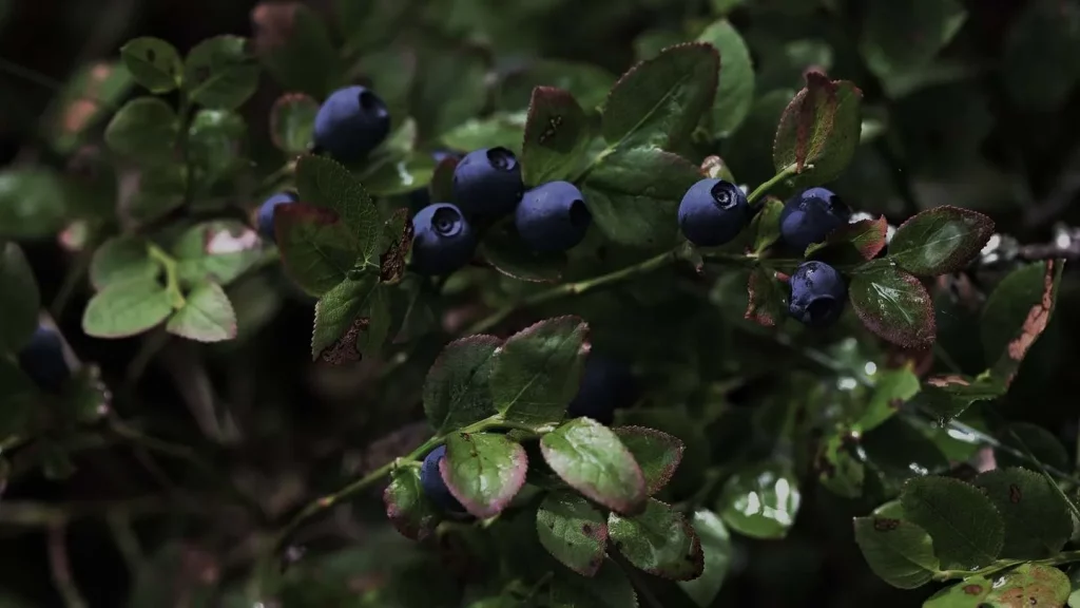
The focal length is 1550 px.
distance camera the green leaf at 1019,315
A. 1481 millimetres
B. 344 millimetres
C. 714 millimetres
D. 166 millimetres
D
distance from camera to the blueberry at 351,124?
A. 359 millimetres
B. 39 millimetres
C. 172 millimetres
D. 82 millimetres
C
